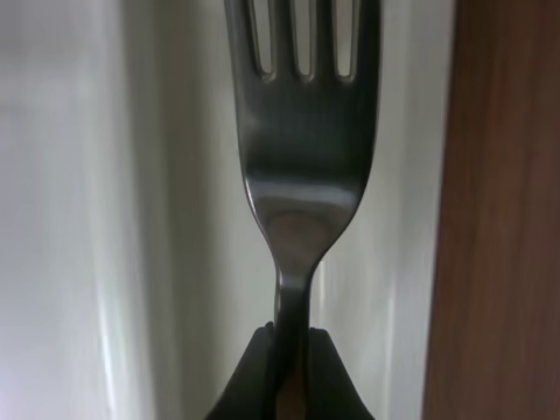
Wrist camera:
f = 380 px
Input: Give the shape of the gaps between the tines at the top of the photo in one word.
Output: Elongated
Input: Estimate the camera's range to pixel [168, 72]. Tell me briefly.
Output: The depth of pixel [168, 72] is 6.3 inches.
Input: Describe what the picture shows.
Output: A blurry close-up shows a shiny dark grey fork over a white, tray-like surface, with dark gripper tips at the bottom edge and a reddish-brown surface on the right.
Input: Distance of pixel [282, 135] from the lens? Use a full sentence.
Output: Judging by eye, pixel [282, 135] is 3.3 inches from the camera.
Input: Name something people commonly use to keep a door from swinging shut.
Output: A doorstop
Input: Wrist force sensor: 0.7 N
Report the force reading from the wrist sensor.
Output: The wrist sensor reads 0.7 N.
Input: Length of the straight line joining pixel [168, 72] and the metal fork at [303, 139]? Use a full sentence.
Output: The 3D distance between pixel [168, 72] and the metal fork at [303, 139] comes to 4.0 inches.
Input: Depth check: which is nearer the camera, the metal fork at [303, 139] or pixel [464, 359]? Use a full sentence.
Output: From the camera's viewpoint, the closer of the metal fork at [303, 139] and pixel [464, 359] is the metal fork at [303, 139].
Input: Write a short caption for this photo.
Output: A dark metal fork seen up close over a white surface.
